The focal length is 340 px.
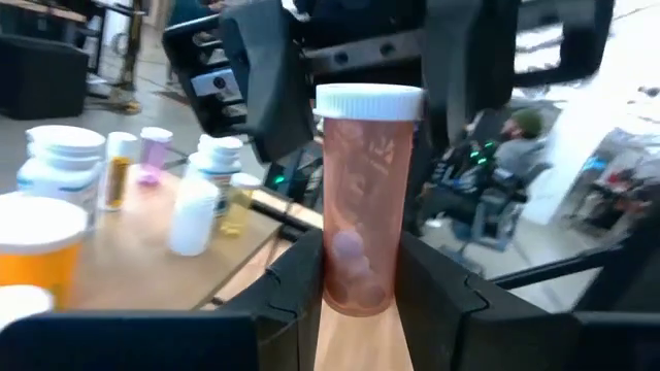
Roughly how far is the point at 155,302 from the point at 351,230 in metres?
0.201

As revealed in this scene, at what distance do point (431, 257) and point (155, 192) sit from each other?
0.360m

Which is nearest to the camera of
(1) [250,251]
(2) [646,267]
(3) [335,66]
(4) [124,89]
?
(3) [335,66]

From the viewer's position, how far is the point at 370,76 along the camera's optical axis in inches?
5.59

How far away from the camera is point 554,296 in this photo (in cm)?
294.0

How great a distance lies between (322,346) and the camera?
446mm

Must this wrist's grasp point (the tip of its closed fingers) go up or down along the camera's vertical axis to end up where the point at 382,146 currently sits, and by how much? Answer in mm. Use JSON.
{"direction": "up", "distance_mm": 29}

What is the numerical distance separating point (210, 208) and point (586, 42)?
0.263 m

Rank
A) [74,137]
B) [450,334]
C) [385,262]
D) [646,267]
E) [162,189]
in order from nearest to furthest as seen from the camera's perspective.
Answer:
[450,334]
[385,262]
[74,137]
[162,189]
[646,267]

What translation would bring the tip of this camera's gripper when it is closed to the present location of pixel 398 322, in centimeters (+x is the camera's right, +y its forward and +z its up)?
(10.0, 44.1, -20.2)

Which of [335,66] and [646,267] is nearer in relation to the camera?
[335,66]

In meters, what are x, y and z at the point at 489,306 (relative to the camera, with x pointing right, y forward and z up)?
(0.029, 0.061, -0.022)

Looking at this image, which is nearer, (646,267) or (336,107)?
(336,107)

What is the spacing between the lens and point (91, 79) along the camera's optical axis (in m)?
3.678

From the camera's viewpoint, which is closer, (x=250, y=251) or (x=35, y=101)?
(x=250, y=251)

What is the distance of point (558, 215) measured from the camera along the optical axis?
14.171 feet

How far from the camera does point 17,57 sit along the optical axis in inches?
99.98

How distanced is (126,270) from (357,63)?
22.5 centimetres

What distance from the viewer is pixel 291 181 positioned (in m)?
1.815

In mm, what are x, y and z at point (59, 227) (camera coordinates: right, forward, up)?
(-143, 173, -20)

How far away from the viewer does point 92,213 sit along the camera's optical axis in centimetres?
25.9

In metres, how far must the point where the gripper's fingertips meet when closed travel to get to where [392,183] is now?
0.032

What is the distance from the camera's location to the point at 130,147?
0.297m

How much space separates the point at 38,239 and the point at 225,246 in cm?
16.8

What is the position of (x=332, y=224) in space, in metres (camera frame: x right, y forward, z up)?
(0.000, 0.091, -0.010)

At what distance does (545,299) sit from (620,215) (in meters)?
2.180

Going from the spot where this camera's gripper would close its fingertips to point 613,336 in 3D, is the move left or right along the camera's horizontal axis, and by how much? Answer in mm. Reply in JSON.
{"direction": "right", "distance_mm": 20}
